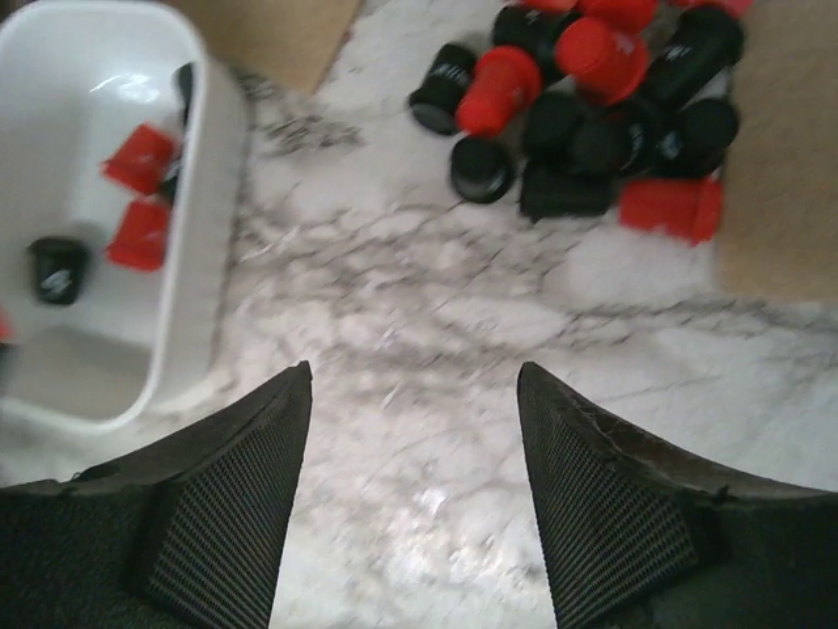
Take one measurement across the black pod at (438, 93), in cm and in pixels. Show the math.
Real size ≈ 4.7 cm
Opposite edges: (428, 129), (454, 44)
Size in pixels = √((454 − 428)² + (129 − 44)²) = 89 px
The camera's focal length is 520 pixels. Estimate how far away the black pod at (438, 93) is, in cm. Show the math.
Depth = focal length × real size ÷ size in pixels = 520 × 4.7 ÷ 89 = 27.5 cm
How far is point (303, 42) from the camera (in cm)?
32.1
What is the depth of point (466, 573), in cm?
30.2
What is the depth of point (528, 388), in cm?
13.7
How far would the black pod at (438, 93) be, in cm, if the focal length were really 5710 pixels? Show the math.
Depth = focal length × real size ÷ size in pixels = 5710 × 4.7 ÷ 89 = 301.5 cm
